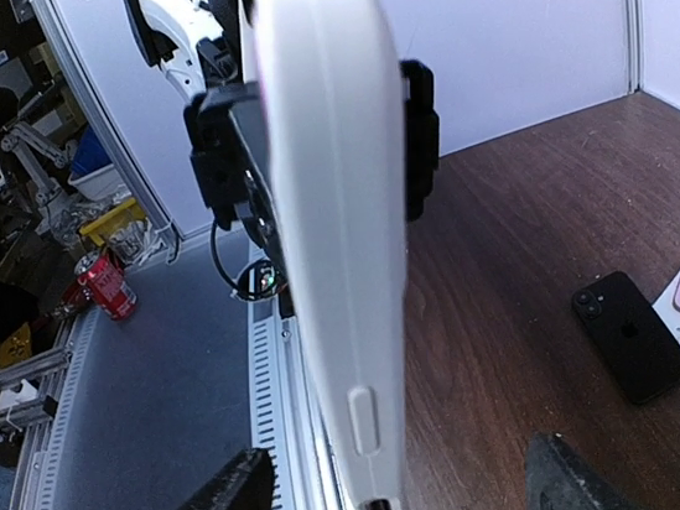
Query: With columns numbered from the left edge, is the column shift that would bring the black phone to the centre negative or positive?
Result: negative
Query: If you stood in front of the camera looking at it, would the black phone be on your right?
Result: no
